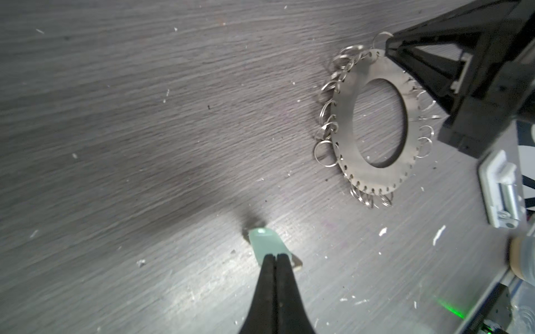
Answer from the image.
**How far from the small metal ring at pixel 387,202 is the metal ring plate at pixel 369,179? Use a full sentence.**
The direct distance between the metal ring plate at pixel 369,179 and the small metal ring at pixel 387,202 works out to 1.6 inches.

